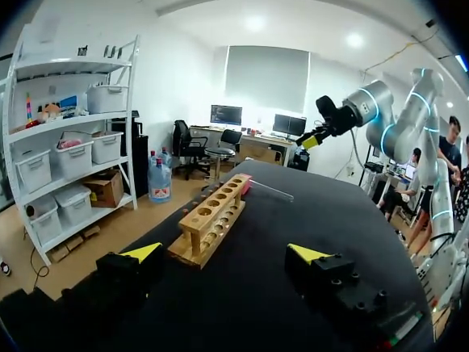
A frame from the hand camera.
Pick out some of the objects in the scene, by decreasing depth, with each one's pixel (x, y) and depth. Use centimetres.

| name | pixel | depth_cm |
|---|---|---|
| white desk | [214, 133] | 296.1 |
| computer monitor | [219, 114] | 286.5 |
| computer monitor | [282, 123] | 251.6 |
| black office chair | [183, 144] | 238.7 |
| round stool | [219, 153] | 182.8 |
| blue water jug | [159, 175] | 169.9 |
| cardboard box | [106, 187] | 121.1 |
| white plastic storage bin | [106, 147] | 112.8 |
| white plastic storage bin | [102, 98] | 95.2 |
| wooden test tube rack | [209, 222] | 24.5 |

